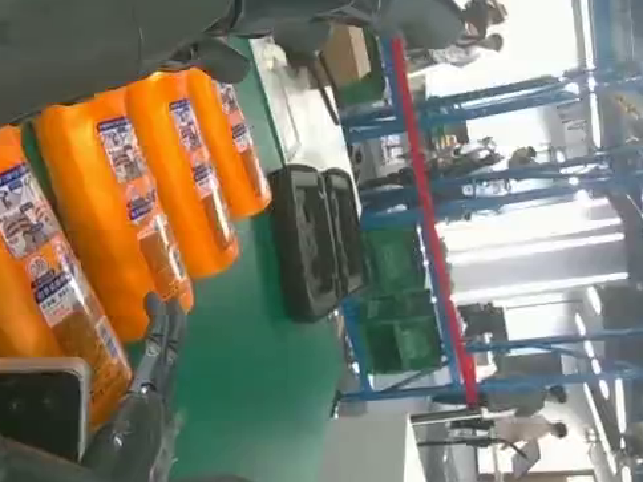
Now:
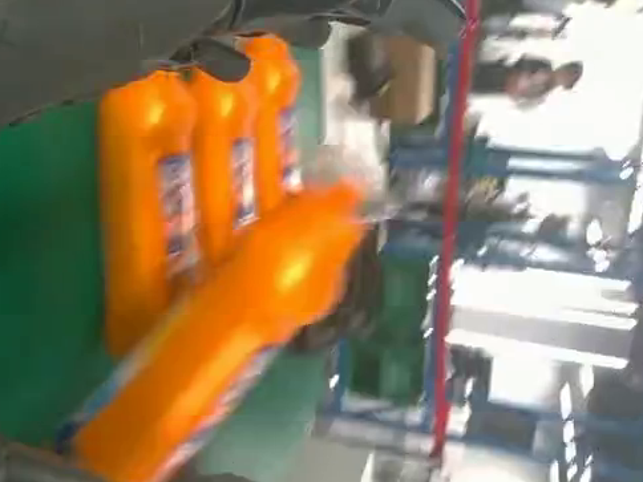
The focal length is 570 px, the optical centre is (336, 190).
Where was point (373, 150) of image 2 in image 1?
[325, 118]
